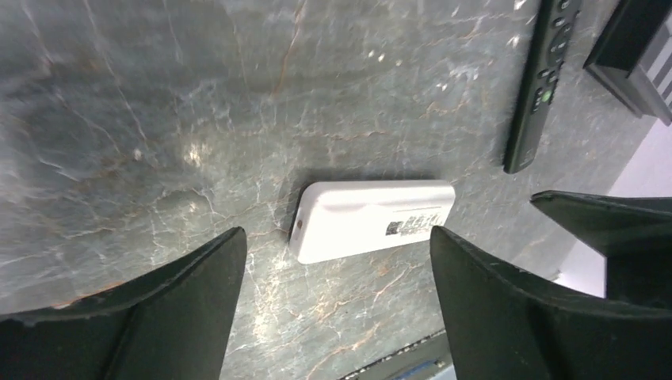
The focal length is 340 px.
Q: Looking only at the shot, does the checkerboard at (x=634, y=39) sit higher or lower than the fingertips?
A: Higher
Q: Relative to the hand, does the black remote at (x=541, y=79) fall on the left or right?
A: Right
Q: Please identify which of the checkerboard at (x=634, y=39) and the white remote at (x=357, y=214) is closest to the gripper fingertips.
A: The white remote
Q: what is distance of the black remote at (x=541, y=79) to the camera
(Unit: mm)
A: ~260 millimeters
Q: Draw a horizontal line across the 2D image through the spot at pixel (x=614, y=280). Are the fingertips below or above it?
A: Above
